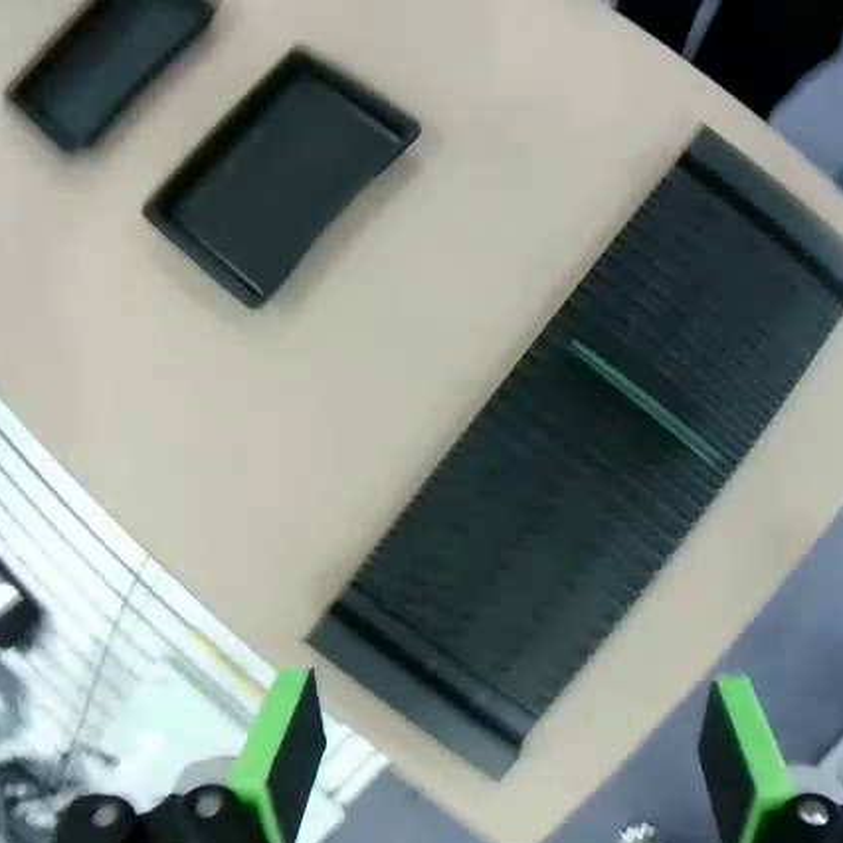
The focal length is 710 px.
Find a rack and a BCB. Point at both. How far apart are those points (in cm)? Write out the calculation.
Rack: at (600, 456), depth ~ 50.7 cm
BCB: at (650, 408), depth ~ 50.5 cm
Difference in the image plane ~ 5.0 cm
Depth difference = 50.7 - 50.5 = 0.2 cm
Distance = sqrt(difference in the image plane**2 + depth difference**2) = sqrt(5.0**2 + 0.2**2) = 5.0 cm
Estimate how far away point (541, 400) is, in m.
0.502
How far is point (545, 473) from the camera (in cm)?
50.5
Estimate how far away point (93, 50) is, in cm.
49.0
